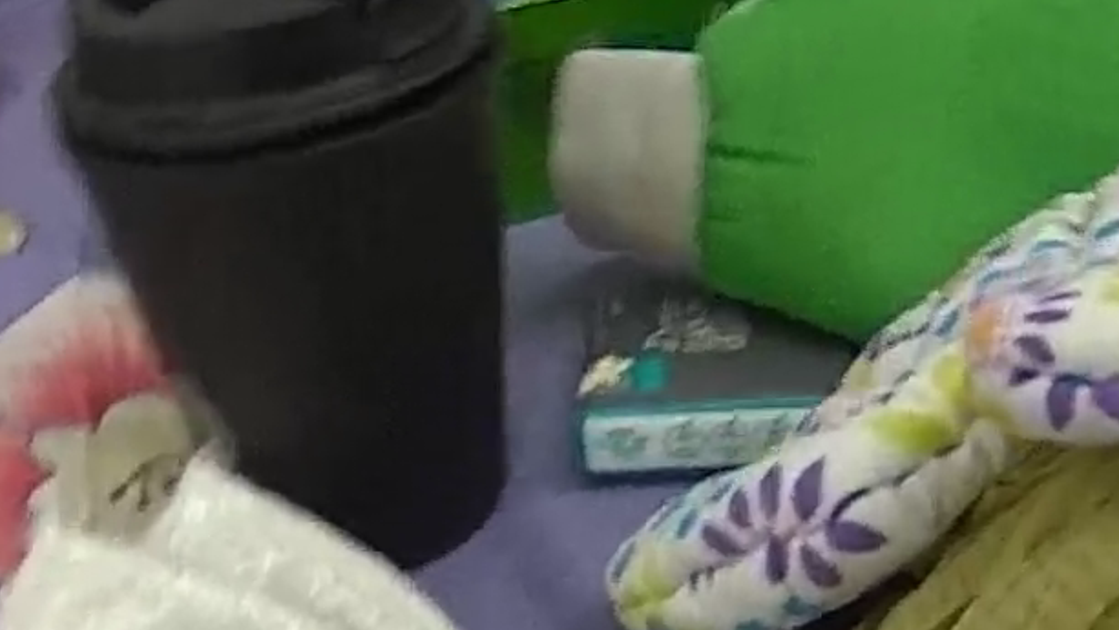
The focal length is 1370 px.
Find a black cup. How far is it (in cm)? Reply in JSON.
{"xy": [280, 86], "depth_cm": 21.2}
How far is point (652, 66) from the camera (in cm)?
27.9
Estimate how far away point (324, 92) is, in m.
0.213
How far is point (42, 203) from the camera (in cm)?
40.9
